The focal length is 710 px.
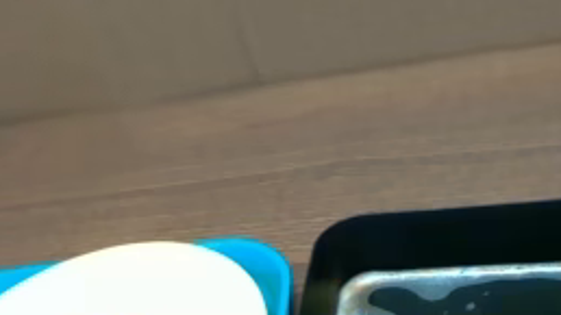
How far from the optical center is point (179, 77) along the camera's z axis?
0.66 metres

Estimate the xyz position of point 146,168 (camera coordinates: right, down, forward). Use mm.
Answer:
(-107, 8, 567)

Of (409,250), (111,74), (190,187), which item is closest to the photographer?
(409,250)

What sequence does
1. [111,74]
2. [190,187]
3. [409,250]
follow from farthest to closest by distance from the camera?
1. [111,74]
2. [190,187]
3. [409,250]

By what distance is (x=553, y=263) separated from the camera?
1.162 feet

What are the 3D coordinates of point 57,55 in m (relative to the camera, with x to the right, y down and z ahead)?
(-0.212, -0.098, 0.666)

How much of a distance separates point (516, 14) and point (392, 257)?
29.9 cm

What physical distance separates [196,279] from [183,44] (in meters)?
0.30

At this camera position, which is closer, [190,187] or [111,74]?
[190,187]

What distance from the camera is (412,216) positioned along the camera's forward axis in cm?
36.5

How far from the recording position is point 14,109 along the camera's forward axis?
2.324ft

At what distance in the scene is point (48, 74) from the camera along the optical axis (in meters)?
0.68

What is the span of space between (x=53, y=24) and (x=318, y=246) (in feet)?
1.33

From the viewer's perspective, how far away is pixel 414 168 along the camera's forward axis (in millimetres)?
475

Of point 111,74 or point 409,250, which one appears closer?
point 409,250

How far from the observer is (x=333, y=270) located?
0.37 m

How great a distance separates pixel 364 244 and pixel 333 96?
9.69 inches

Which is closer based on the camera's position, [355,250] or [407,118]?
[355,250]

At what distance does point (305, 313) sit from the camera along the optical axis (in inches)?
13.32

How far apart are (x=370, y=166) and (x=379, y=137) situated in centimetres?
4.1

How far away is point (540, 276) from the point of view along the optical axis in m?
0.35

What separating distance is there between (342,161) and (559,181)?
0.15 metres

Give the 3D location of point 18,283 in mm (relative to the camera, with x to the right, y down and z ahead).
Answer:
(-164, 78, 448)
